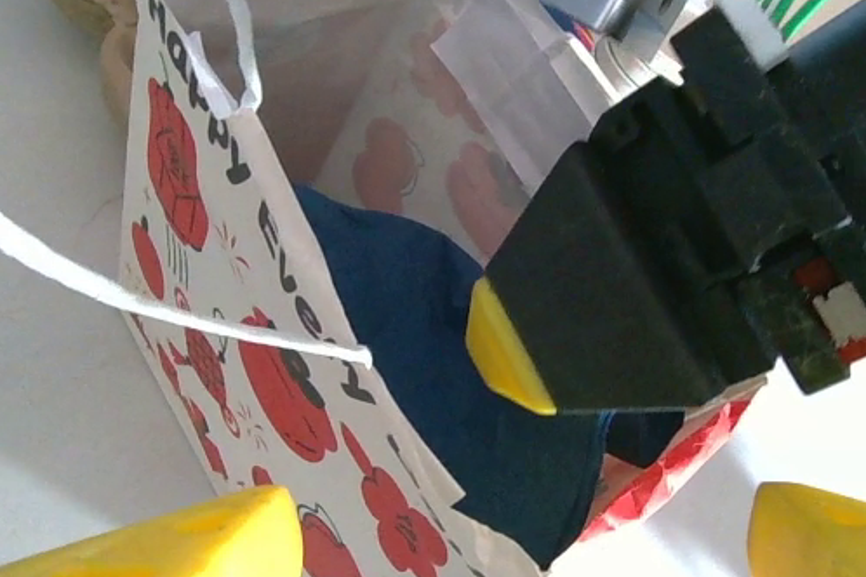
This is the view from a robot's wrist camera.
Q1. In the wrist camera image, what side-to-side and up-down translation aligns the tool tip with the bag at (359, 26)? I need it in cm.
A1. 6.7 cm to the left, then 3.8 cm up

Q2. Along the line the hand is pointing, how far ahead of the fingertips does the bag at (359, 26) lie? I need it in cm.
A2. 23.1 cm

